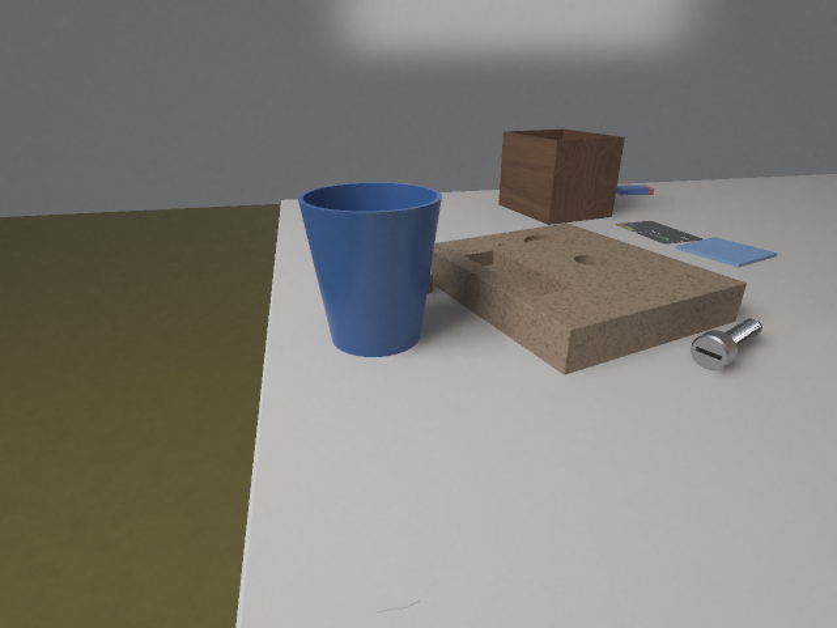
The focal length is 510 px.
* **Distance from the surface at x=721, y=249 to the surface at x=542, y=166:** 8.6 inches
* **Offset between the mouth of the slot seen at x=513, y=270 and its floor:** 0.5 inches
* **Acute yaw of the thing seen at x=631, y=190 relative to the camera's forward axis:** 86 deg
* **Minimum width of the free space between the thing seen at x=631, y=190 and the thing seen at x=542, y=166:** 4.2 inches
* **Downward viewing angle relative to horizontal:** 25 deg
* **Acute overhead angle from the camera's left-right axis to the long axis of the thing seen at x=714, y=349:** 37 deg
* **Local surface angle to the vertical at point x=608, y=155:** 0 deg
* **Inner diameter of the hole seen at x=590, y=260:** 1.0 inches
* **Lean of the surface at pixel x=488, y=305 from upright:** 0 deg
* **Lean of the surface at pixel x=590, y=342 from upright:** 0 deg
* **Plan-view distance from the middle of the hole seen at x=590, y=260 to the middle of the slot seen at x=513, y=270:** 2.8 inches
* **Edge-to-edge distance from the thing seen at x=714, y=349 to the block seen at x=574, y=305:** 0.7 inches
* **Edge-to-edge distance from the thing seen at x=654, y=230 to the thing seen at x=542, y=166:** 1.2 inches
